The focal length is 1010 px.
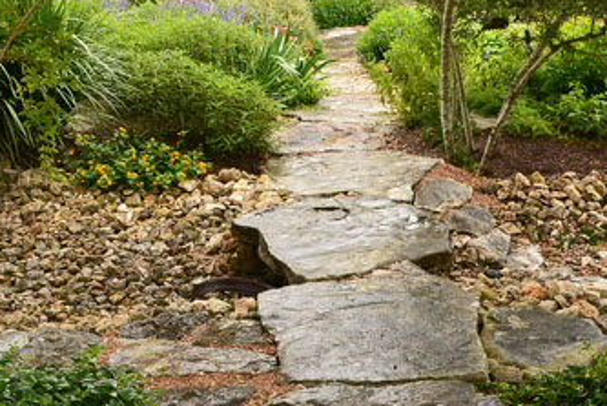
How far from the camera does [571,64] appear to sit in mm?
9061

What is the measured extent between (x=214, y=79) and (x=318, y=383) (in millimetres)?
4213

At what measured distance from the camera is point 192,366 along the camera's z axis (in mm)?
4532

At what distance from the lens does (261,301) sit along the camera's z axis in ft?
17.1

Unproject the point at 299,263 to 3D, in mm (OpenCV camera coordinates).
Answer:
(-18, 341, 5716)

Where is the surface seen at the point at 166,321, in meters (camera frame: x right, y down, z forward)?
(-0.73, 0.64, 5.46)

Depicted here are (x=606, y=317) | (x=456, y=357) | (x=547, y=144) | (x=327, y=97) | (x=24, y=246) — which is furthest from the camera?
(x=327, y=97)

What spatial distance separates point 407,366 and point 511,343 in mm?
776

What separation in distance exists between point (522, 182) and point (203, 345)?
11.1 feet

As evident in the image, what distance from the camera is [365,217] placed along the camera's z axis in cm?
648

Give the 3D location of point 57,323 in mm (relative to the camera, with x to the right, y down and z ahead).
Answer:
(-1367, 674, 5700)

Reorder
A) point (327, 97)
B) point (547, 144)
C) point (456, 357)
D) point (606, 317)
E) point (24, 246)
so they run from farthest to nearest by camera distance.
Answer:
point (327, 97), point (547, 144), point (24, 246), point (606, 317), point (456, 357)

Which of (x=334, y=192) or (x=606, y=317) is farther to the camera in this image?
(x=334, y=192)

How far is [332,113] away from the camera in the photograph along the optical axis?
9.83 meters

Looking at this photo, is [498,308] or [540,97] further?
[540,97]

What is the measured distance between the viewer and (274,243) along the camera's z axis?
598 centimetres

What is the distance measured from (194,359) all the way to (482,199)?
10.5 ft

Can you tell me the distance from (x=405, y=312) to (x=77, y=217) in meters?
2.96

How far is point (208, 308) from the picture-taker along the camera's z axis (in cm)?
560

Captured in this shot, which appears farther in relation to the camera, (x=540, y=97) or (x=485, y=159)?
(x=540, y=97)

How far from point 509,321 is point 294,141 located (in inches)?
157

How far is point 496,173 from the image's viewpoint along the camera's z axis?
770 cm

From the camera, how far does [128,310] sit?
581 centimetres
